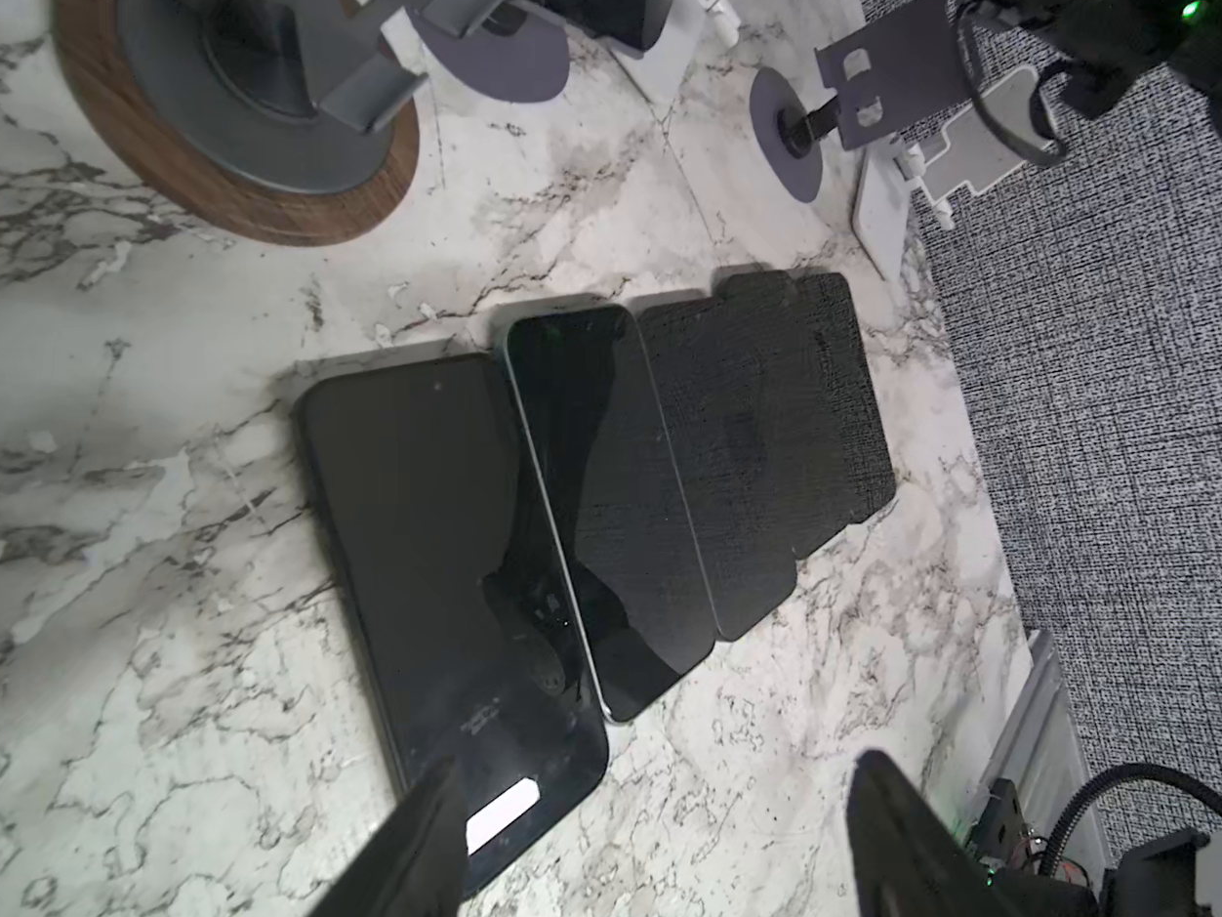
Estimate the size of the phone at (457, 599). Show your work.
True size ~ 14.7 cm
Edges: (388, 368), (531, 842)
Apparent size = sqrt((531 - 388)**2 + (842 - 368)**2) = 495 px
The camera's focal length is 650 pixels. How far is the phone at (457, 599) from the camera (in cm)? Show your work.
Distance from the camera = focal length * true size / apparent size = 650 * 14.7 / 495 = 19.3 cm
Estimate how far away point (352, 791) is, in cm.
18.0
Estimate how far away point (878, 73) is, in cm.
38.3
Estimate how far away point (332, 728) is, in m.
0.18
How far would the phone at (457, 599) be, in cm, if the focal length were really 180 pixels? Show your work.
Distance from the camera = focal length * true size / apparent size = 180 * 14.7 / 495 = 5.3 cm
